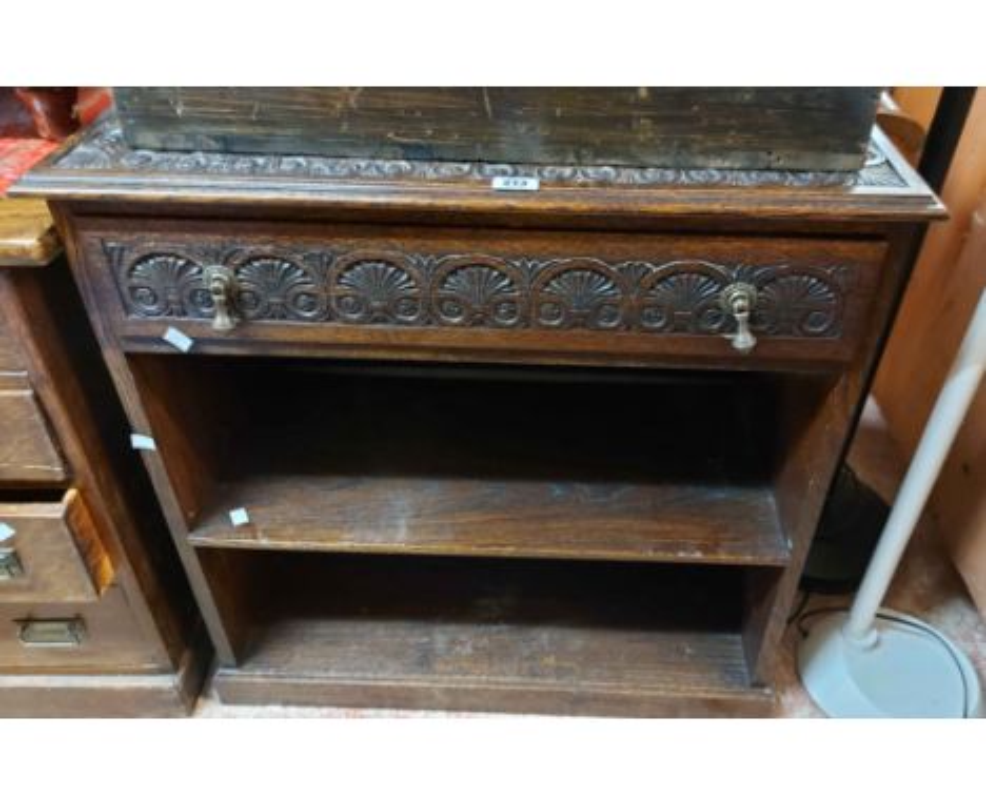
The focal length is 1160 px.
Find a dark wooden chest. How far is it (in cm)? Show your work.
Position in the image: (521, 125)
Endpoints: (123, 119), (869, 131)
Size in pixels = sqrt((869 - 123)^2 + (131 - 119)^2) = 746 px
True size ≈ 64.8 cm
Depth = focal length * true size / size in pixels = 1160 * 64.8 / 746 = 100.8 cm
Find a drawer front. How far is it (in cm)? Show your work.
Position in the image: (494, 287)
Endpoints: (95, 275), (866, 300)
Size in pixels = sqrt((866 - 95)^2 + (300 - 275)^2) = 771 px
True size ≈ 69.3 cm
Depth = focal length * true size / size in pixels = 1160 * 69.3 / 771 = 104.3 cm
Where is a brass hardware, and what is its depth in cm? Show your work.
Position in the image: (740, 312)
Endpoints: (736, 283), (744, 352)
Size in pixels = sqrt((744 - 736)^2 + (352 - 283)^2) = 69 px
True size ≈ 6.1 cm
Depth = focal length * true size / size in pixels = 1160 * 6.1 / 69 = 102.6 cm
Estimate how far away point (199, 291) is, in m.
1.057
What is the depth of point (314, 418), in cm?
143.1
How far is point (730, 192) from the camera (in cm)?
98.5
